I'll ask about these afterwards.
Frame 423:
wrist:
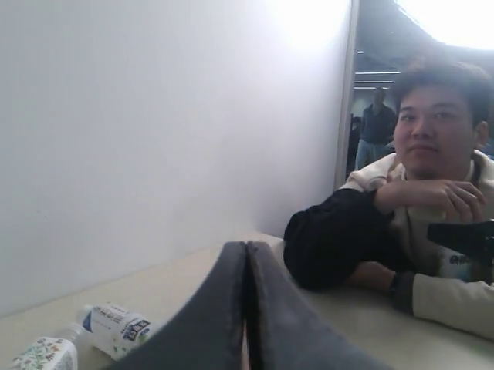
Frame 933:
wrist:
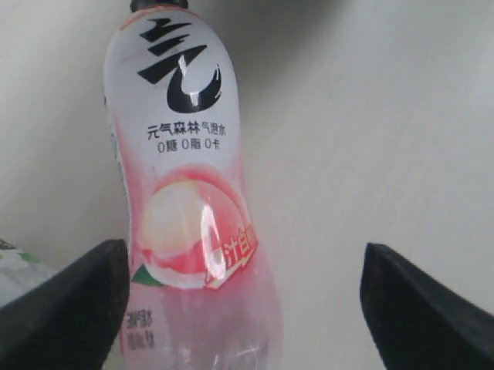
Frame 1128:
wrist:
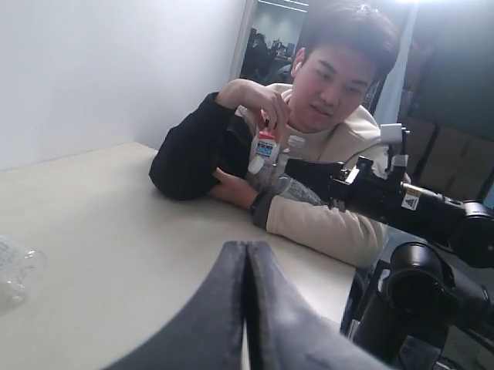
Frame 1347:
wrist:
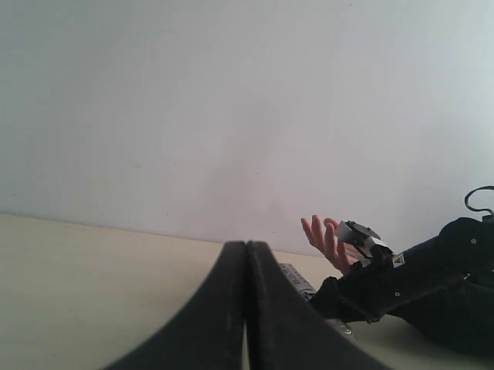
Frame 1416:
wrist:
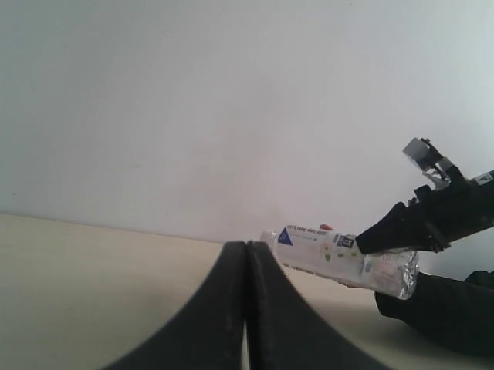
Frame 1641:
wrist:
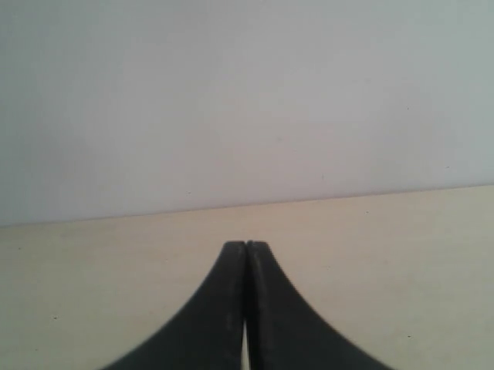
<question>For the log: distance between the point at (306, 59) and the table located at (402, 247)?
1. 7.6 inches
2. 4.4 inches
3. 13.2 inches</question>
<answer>3</answer>
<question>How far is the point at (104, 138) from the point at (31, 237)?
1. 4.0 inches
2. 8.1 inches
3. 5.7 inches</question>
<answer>2</answer>
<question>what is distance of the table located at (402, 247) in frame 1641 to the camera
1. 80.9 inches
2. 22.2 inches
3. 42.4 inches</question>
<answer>2</answer>
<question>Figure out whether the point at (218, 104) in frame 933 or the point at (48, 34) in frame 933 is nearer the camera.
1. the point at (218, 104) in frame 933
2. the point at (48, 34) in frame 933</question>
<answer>1</answer>
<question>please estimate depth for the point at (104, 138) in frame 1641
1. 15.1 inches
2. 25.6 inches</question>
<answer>2</answer>
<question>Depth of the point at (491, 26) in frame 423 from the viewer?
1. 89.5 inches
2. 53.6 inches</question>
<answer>2</answer>
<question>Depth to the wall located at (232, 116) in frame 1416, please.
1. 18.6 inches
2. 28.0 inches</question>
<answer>2</answer>
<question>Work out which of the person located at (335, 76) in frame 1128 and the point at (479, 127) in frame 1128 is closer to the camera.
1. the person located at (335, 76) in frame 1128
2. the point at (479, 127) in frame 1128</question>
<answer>1</answer>
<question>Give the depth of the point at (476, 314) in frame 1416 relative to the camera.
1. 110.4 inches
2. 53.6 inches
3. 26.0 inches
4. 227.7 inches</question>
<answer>3</answer>
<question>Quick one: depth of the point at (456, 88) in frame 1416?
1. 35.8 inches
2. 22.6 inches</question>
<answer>1</answer>
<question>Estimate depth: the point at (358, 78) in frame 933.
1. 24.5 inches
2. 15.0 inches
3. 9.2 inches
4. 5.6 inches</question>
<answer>3</answer>
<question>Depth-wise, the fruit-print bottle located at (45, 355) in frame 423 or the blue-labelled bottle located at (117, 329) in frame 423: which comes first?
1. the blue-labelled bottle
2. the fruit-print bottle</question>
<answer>2</answer>
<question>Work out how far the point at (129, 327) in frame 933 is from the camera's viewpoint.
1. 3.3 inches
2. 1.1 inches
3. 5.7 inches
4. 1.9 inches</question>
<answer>3</answer>
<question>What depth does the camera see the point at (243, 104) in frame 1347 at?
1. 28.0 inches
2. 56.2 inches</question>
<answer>1</answer>
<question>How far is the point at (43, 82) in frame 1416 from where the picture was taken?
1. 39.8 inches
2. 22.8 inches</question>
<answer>2</answer>
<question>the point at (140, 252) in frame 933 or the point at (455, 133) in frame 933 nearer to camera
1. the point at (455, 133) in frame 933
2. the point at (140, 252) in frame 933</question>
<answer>2</answer>
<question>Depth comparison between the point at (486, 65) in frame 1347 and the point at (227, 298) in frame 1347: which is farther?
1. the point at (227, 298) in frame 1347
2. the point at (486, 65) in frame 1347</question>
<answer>2</answer>
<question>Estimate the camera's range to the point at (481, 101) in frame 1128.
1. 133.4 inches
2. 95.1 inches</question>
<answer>1</answer>
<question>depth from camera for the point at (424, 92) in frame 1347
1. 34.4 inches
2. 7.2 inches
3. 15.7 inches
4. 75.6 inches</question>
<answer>1</answer>
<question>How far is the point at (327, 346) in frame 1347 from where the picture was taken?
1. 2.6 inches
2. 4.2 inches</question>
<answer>1</answer>
